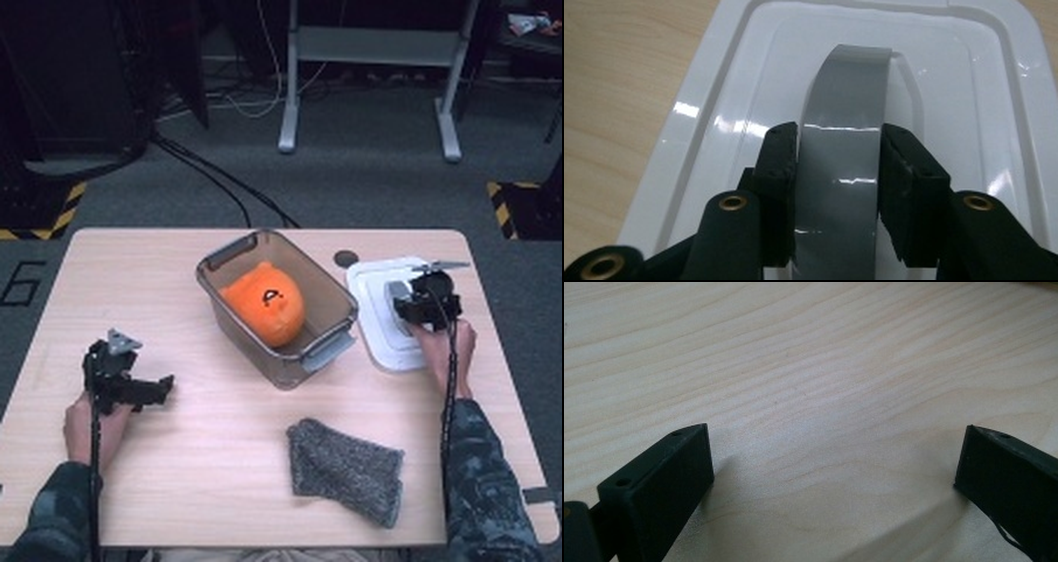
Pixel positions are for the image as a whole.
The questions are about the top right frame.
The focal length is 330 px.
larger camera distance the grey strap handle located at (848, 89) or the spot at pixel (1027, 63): The spot at pixel (1027, 63)
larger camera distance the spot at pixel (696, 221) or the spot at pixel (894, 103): The spot at pixel (894, 103)
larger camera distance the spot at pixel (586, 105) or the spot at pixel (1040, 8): The spot at pixel (1040, 8)
